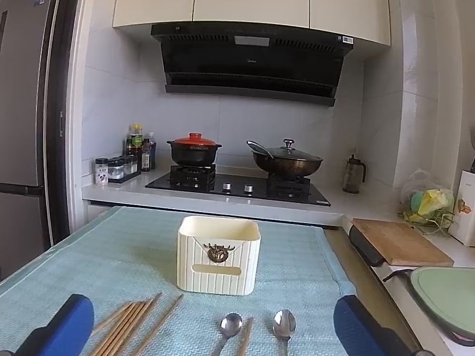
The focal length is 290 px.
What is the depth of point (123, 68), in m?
1.32
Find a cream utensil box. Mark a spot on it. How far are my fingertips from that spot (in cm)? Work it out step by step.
Where the fingertips would meet: at (214, 289), depth ≈ 12.9 cm
Cream utensil box: at (218, 250), depth ≈ 55.7 cm
Ahead = object depth - fingertip depth = 55.7 - 12.9 = 42.8 cm
Right of the fingertips ≈ 1.0 cm
Down from the fingertips ≈ 4.2 cm
Straight-line distance = √(ahead² + right² + down²) = √(42.8² + 1.0² + 4.2²) = 43.0 cm
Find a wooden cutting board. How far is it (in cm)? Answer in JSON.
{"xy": [397, 241], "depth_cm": 69.1}
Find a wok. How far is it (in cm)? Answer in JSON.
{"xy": [287, 162], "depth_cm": 115.7}
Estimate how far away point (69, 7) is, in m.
0.84
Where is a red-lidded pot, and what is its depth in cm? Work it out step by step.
Pixel: (194, 149)
Edges: (171, 148), (217, 150)
Apparent size = √((217 - 171)² + (150 - 148)²) = 46 px
Real size ≈ 20.3 cm
Depth = focal length × real size / apparent size = 290 × 20.3 / 46 = 128.0 cm
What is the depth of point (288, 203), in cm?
107.9
